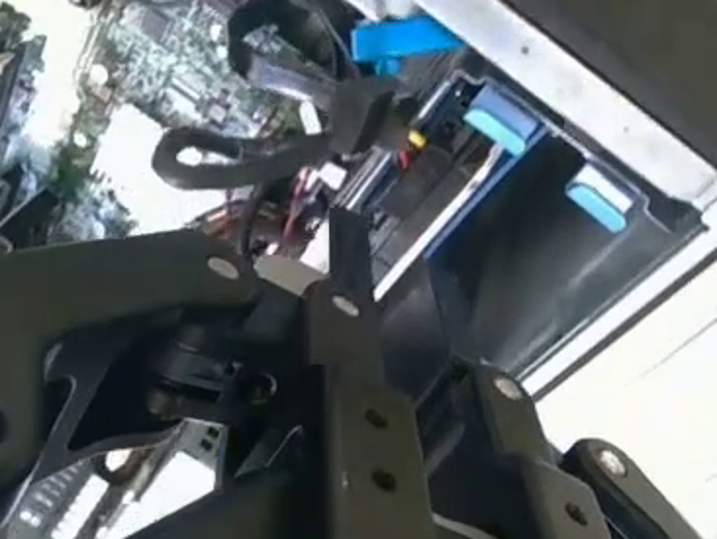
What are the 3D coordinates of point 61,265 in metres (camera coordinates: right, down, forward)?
(-0.036, 0.000, 0.094)

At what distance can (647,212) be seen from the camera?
0.194m

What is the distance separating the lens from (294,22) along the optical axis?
0.341 m

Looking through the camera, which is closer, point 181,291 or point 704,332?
point 181,291

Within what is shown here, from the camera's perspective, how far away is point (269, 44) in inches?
13.52

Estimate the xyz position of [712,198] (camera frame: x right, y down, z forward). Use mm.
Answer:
(79, -16, 174)

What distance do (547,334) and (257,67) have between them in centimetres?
11.5

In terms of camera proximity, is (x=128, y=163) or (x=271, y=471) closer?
(x=271, y=471)

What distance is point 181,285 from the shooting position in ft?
0.336

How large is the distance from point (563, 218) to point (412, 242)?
0.082 metres

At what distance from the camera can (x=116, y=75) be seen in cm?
37.1

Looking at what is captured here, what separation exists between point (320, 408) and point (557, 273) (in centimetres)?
17.1

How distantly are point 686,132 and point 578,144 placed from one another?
0.089ft

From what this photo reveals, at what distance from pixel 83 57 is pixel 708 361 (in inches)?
13.38

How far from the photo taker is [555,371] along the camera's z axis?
21.2 cm

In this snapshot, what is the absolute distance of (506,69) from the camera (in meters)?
0.170

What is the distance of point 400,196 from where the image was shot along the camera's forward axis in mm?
213

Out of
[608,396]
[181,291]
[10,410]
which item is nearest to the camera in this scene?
[10,410]

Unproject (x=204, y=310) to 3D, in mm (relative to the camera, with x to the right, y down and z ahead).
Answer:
(-20, 6, 103)

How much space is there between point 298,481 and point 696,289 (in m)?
0.327

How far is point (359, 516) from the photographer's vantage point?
0.249ft

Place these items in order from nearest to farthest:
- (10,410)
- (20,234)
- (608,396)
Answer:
(10,410) < (20,234) < (608,396)

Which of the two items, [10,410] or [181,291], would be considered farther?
[181,291]
